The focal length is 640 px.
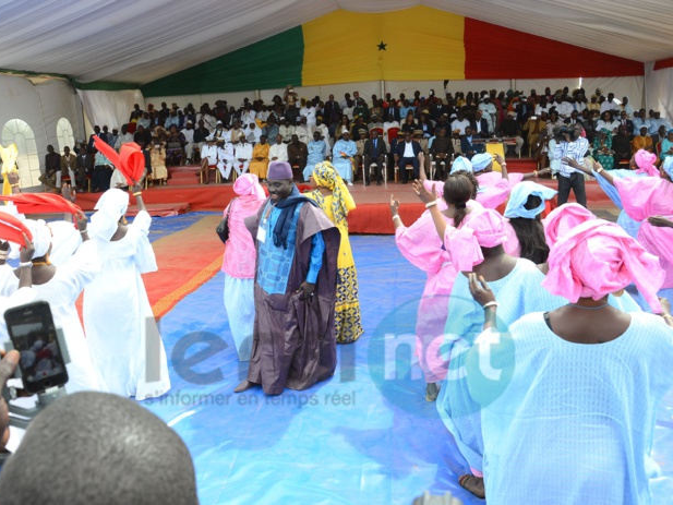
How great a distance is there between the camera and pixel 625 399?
2017 mm

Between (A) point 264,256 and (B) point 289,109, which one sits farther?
(B) point 289,109

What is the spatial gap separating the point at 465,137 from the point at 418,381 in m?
10.4

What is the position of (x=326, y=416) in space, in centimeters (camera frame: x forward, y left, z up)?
(425, 7, -109)

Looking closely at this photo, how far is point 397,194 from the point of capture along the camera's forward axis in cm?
1179

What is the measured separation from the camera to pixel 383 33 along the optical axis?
17702 mm

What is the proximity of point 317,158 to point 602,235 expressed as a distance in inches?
500

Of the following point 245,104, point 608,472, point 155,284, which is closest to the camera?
point 608,472

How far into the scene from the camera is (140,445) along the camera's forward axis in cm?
80

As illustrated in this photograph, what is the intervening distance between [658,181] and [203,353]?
4175 mm

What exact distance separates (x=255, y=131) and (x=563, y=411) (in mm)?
14418

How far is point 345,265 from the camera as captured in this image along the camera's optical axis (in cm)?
552

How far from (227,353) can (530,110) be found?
41.1ft

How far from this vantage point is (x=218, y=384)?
15.8ft

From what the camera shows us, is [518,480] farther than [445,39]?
No

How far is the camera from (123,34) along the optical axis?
12.1 meters

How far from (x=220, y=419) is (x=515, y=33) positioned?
15752mm

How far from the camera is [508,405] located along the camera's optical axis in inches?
87.3

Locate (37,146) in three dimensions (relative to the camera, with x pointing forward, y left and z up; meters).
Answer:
(14.73, 6.91, 2.45)

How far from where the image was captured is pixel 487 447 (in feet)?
8.18

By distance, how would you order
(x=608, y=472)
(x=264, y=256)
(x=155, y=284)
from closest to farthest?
(x=608, y=472)
(x=264, y=256)
(x=155, y=284)

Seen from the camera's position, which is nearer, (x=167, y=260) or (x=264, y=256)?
(x=264, y=256)

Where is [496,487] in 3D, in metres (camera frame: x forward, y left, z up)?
(2.25, -0.56, -0.82)
